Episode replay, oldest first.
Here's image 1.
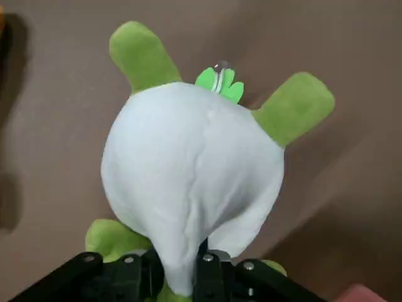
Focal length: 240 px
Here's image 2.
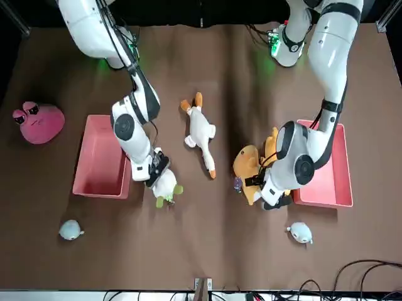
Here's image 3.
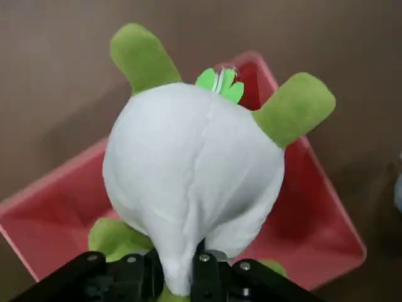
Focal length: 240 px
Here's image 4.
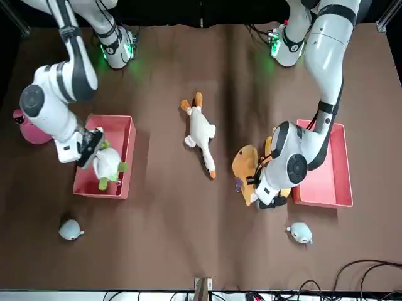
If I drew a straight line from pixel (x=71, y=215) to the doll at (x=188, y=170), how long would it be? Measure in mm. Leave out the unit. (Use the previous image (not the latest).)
281
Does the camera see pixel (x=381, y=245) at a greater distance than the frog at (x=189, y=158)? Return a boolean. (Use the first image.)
True
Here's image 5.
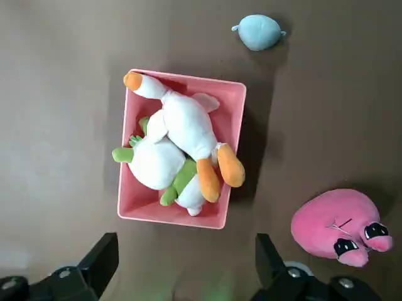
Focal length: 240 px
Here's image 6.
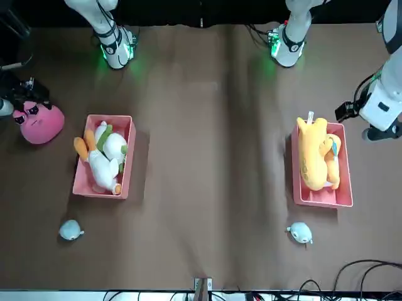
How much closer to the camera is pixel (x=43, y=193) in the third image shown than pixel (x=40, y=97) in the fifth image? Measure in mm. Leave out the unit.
292
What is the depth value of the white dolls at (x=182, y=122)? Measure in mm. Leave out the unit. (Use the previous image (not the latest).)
488
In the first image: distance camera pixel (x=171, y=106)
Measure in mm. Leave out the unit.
130
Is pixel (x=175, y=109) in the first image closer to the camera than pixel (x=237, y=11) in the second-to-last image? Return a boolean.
True
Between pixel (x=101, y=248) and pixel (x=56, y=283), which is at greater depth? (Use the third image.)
pixel (x=101, y=248)
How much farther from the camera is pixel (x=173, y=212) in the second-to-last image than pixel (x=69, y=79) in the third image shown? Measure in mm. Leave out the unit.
238
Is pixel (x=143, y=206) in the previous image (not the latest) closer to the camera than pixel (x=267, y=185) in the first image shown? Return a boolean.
False
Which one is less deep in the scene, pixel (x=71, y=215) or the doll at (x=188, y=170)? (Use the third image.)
doll at (x=188, y=170)
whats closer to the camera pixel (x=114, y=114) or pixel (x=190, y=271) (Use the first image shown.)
pixel (x=190, y=271)
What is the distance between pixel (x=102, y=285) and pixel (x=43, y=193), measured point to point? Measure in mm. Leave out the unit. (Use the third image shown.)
258
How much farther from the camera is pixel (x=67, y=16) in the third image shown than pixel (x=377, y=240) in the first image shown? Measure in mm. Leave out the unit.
82
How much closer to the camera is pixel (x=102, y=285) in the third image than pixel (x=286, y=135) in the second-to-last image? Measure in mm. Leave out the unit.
512
